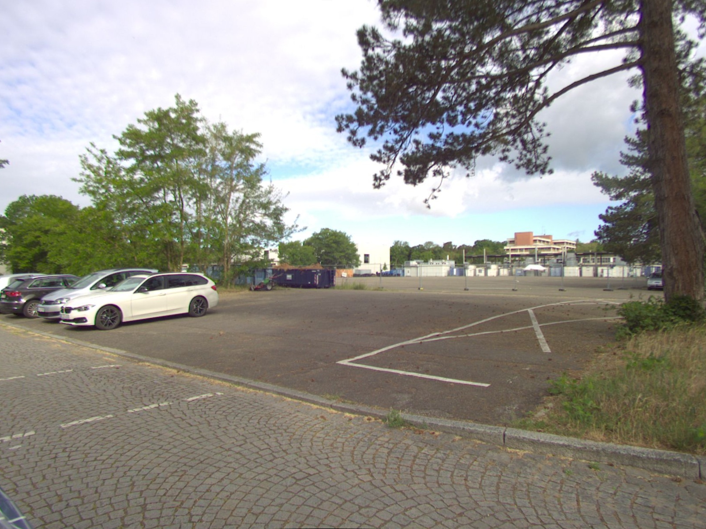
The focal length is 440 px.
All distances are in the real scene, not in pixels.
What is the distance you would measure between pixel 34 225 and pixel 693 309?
89821 mm

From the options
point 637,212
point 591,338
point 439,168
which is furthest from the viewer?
point 637,212

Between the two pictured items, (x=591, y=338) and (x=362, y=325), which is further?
(x=362, y=325)

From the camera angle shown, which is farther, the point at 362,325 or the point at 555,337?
the point at 362,325

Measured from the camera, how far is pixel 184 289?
43.8 feet

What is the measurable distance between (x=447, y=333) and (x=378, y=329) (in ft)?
5.49

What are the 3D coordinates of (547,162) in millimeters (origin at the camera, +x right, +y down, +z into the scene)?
(6338, -3244, 14737)

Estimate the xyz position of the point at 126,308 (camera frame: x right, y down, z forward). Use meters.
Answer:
(-6.25, 1.20, 11.84)

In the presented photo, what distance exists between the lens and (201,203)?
83.8 ft

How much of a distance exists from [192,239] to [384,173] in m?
16.8

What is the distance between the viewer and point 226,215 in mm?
26474

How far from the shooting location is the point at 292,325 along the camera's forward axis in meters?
11.5

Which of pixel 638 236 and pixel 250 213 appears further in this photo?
pixel 638 236

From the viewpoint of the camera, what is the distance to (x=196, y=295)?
44.7ft

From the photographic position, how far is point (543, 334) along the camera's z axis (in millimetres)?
9395

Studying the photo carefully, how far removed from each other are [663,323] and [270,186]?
74.5 feet

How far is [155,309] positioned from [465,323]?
342 inches

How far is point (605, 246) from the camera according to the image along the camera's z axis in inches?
1834

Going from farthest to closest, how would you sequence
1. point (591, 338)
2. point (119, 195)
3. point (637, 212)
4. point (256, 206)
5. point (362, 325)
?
point (637, 212)
point (256, 206)
point (119, 195)
point (362, 325)
point (591, 338)

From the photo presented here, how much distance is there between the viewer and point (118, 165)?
22472 millimetres

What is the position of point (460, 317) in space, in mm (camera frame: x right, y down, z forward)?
(3004, 1441, 12568)

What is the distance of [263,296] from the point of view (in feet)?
76.1

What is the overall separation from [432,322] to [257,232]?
49.2ft
